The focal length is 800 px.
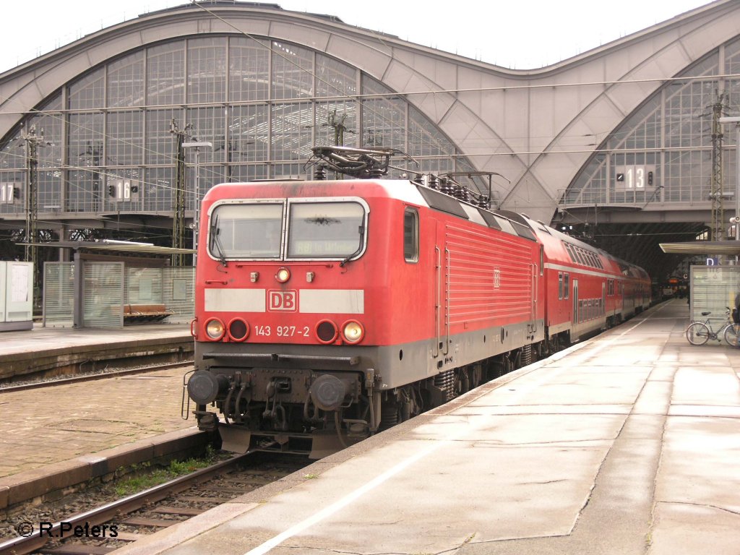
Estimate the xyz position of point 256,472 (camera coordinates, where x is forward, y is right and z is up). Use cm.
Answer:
(963, -136, -235)

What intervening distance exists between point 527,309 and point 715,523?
40.8 ft

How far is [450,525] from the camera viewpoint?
5422 mm

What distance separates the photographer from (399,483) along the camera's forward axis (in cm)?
662

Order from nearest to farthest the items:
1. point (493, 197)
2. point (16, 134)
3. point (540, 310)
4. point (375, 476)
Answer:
point (375, 476) < point (540, 310) < point (493, 197) < point (16, 134)

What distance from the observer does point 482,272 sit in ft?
43.8

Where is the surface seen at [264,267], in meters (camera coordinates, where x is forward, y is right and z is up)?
(9.61, -1.27, 0.13)

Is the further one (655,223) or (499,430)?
(655,223)

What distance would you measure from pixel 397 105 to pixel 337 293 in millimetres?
44101

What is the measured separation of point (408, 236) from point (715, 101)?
4252 cm

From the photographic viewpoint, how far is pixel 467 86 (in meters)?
51.1

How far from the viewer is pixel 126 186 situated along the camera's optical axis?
179 feet

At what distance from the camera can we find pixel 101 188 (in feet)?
180

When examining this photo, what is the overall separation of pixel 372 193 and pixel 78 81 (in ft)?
176

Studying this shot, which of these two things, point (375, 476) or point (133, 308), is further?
point (133, 308)

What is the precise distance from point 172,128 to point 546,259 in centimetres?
2650

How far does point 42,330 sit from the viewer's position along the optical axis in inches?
1037

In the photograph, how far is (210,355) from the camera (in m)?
9.70

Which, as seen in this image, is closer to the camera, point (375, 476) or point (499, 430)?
point (375, 476)

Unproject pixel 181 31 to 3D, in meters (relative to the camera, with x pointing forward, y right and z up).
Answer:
(55.16, -12.98, 16.91)

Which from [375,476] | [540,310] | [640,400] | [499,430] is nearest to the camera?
[375,476]

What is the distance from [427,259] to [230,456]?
364 centimetres

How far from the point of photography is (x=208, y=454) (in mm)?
10500
